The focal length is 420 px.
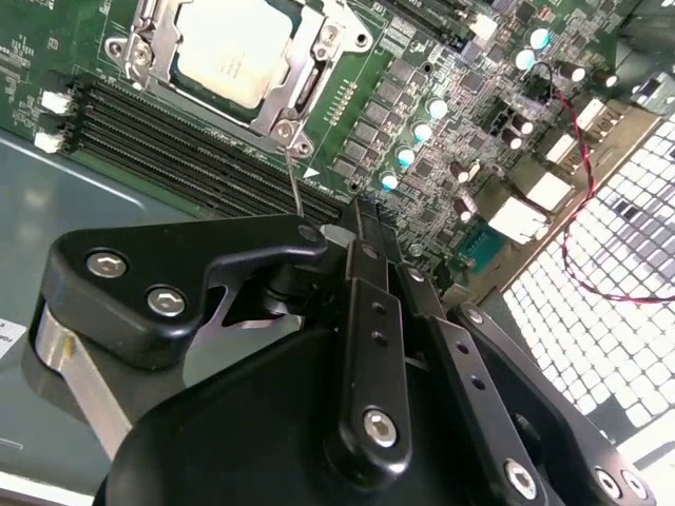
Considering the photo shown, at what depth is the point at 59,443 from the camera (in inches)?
4.31

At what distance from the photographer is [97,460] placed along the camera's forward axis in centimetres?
10.9

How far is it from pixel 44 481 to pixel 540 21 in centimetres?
23.3

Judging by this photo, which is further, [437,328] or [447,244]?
[447,244]

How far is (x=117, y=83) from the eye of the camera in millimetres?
193

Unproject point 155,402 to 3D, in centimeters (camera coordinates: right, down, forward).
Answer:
(-2.8, 2.4, 6.6)

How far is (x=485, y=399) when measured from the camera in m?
0.078

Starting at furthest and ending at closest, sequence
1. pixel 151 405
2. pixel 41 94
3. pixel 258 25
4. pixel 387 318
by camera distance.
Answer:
pixel 41 94
pixel 258 25
pixel 387 318
pixel 151 405

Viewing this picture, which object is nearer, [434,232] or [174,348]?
[174,348]

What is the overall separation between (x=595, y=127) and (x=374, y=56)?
103 millimetres

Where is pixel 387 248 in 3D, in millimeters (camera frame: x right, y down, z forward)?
(17, -1, 135)

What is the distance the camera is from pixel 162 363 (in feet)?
0.232

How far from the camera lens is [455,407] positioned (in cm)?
7.6

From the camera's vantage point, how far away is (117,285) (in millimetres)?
69

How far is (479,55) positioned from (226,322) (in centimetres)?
16.2

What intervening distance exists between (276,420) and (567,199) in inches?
6.97

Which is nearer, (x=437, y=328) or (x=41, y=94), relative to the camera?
(x=437, y=328)

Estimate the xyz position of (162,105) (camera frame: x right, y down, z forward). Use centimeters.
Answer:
(-8.2, -6.9, 19.7)

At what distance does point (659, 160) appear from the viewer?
157mm

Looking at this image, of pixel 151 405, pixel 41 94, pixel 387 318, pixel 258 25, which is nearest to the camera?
pixel 151 405

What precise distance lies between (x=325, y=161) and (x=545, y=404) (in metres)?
0.152

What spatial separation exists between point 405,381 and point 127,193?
0.192 meters

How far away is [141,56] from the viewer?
0.597ft
